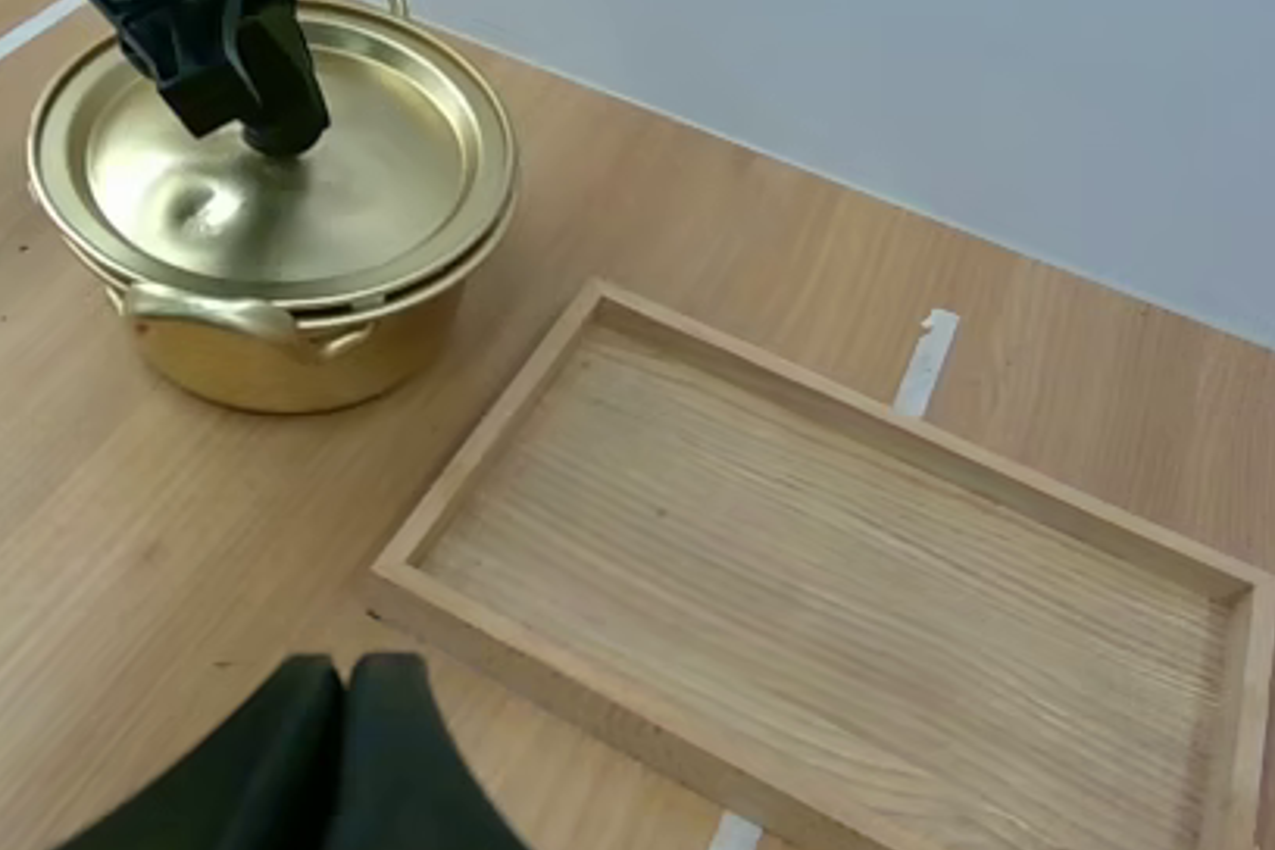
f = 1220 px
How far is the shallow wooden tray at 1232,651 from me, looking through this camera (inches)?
I'd say 15.4 inches.

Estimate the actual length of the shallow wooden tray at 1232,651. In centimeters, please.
25.9 centimeters or so.

